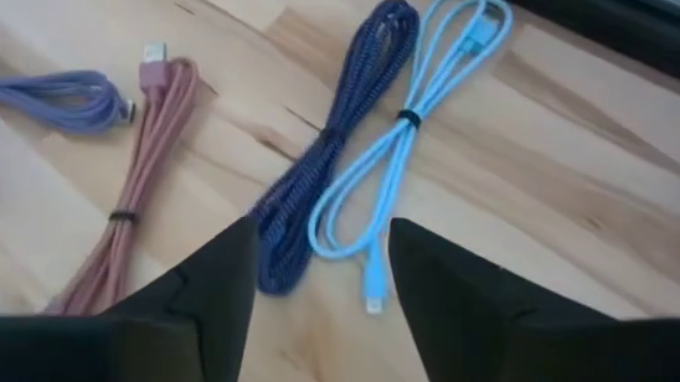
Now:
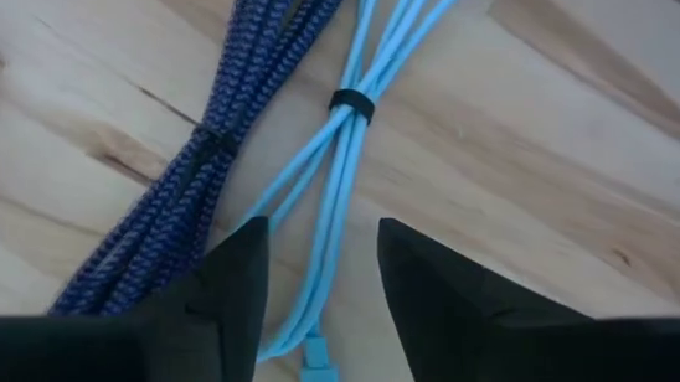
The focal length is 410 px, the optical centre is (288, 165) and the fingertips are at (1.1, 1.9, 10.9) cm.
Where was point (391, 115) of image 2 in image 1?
[431, 128]
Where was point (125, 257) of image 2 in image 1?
[282, 197]
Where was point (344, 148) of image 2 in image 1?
[401, 143]
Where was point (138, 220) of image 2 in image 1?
[289, 178]
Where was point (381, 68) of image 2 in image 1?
[426, 101]
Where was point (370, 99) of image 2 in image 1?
[419, 117]
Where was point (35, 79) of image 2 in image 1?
[231, 103]
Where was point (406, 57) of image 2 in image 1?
[441, 97]
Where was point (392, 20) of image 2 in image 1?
[433, 77]
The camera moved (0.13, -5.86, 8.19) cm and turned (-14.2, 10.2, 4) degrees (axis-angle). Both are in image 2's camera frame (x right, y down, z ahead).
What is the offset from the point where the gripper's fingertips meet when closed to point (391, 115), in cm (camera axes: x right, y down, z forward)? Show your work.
Match in image 1: (431, 128)
Lens distortion: small
Without the rotation = (431, 128) rotated by (14.2, -10.2, -4) degrees = (352, 17)
Disparity in y = 17 - 115 = -98 px
Pixels from centre = 17 - 165 = -148 px
Depth = (focal length * move down - pixels from centre * move ahead) / disparity = (410 * (-5.86) - (-148) * 8.19) / (-98) = (-2402.6 - (-1212.12)) / (-98) = -1190.48 / (-98) = 12.1 cm
Right of the camera = (x - centre x) * depth / focal length = (391 - 288) * 12.1 / 410 = 3.0 cm
Down from the camera = (y - centre y) * depth / focal length = (115 - 165) * 12.1 / 410 = -1.5 cm
Offset = (right, down, depth) - fingertips = (3.0, -1.5, 12.1) - (1.1, 1.9, 10.9) = (1.9, -3.4, 1.2) cm
If I closed now, would that point be between the fingertips? no
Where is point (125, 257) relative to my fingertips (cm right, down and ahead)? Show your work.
Match in image 1: (282, 197)
Lens distortion: small
Without the rotation = (282, 197) rotated by (14.2, -10.2, -4) degrees = (206, 97)
Disparity in y = 97 - 257 = -160 px
Pixels from centre = 97 - 165 = -68 px
Depth = (focal length * move down - pixels from centre * move ahead) / disparity = (410 * (-5.86) - (-68) * 8.19) / (-160) = (-2402.6 - (-556.92)) / (-160) = -1845.68 / (-160) = 11.5 cm
Right of the camera = (x - centre x) * depth / focal length = (125 - 288) * 11.5 / 410 = -4.6 cm
Down from the camera = (y - centre y) * depth / focal length = (257 - 165) * 11.5 / 410 = 2.6 cm
Offset = (right, down, depth) - fingertips = (-4.6, 2.6, 11.5) - (1.1, 1.9, 10.9) = (-5.7, 0.7, 0.6) cm
If I closed now, would that point be between the fingertips? no
